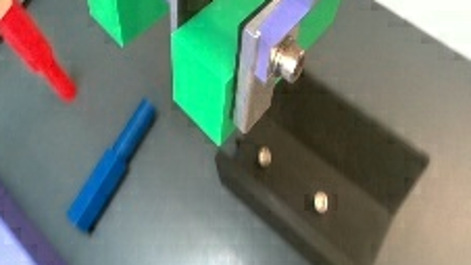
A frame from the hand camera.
**Hey, how wide's the small blue peg?**
Approximately 2.3 centimeters.

